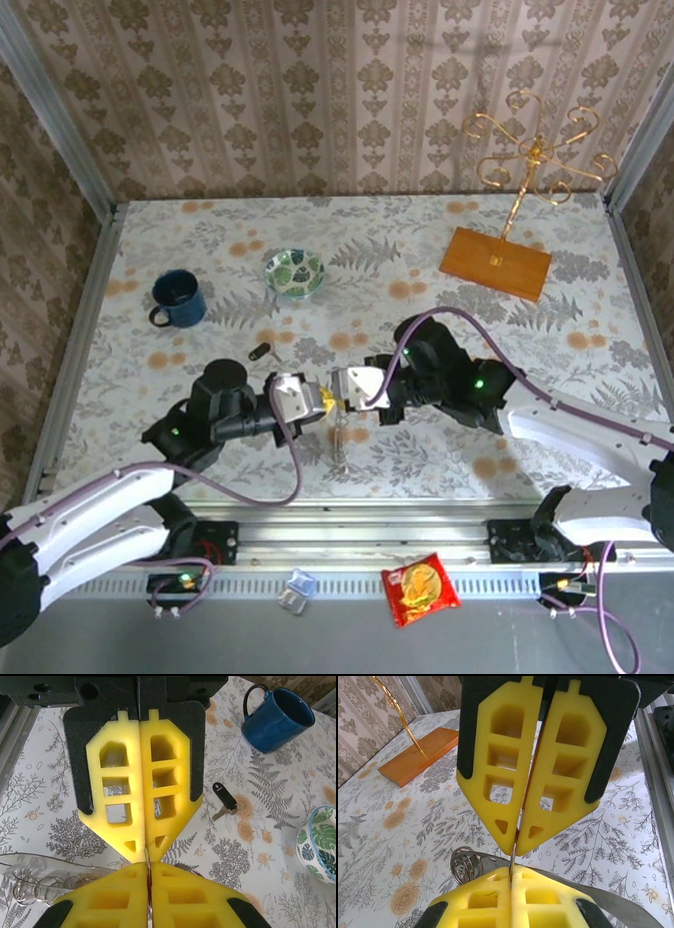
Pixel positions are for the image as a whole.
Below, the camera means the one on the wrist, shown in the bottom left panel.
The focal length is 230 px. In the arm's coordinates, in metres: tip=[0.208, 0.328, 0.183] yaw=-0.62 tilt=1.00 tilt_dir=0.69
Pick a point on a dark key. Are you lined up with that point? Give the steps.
Dark key: pixel (225, 797)
Spot straight below the gripper: (84, 899)
Offset right in the picture ≈ 0.193 m
Offset up in the picture ≈ 0.138 m
Picture right, in the arm's axes = (cos(yaw), sin(yaw)) = (cos(-0.62), sin(-0.62)) = (0.814, -0.581)
Picture up, in the arm's axes = (-sin(yaw), cos(yaw)) = (0.581, 0.814)
Move = offset right * picture right + offset up * picture up = 0.193 * (0.814, -0.581) + 0.138 * (0.581, 0.814) = (0.237, 0.000) m
New position = tip + move = (0.208, 0.328) + (0.237, 0.000) = (0.445, 0.328) m
Distance to move = sqrt(0.237^2 + 0.000^2) = 0.237 m
Lined up (within 0.02 m)? 0.237 >= 0.02, so no
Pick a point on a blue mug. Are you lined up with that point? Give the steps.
Blue mug: pixel (279, 718)
Spot straight below the gripper: (84, 899)
Offset right in the picture ≈ 0.270 m
Offset up in the picture ≈ 0.258 m
Picture right, in the arm's axes = (cos(yaw), sin(yaw)) = (cos(-0.62), sin(-0.62)) = (0.814, -0.581)
Picture up, in the arm's axes = (-sin(yaw), cos(yaw)) = (0.581, 0.814)
Move = offset right * picture right + offset up * picture up = 0.270 * (0.814, -0.581) + 0.258 * (0.581, 0.814) = (0.370, 0.053) m
New position = tip + move = (0.208, 0.328) + (0.370, 0.053) = (0.578, 0.381) m
Distance to move = sqrt(0.370^2 + 0.053^2) = 0.374 m
Lined up (within 0.02 m)? 0.374 >= 0.02, so no
